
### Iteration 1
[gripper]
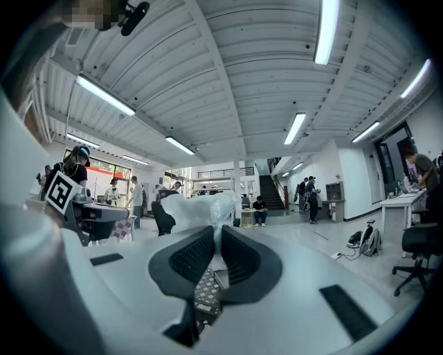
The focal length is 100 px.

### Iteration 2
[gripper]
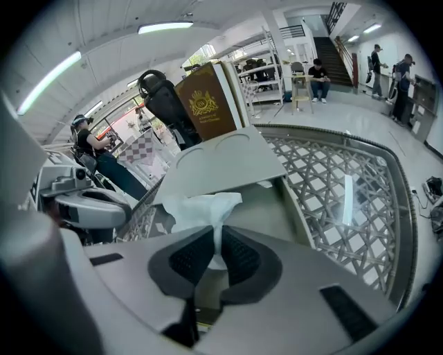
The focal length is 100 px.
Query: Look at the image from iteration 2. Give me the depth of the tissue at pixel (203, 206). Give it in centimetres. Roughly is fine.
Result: 11 centimeters
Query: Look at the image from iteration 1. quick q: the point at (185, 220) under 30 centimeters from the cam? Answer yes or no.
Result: Yes
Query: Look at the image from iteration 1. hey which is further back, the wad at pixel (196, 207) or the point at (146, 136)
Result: The point at (146, 136)
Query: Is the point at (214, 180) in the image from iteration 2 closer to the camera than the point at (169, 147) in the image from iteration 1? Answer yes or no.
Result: Yes
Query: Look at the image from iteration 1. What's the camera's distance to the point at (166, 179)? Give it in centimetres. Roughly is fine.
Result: 469 centimeters
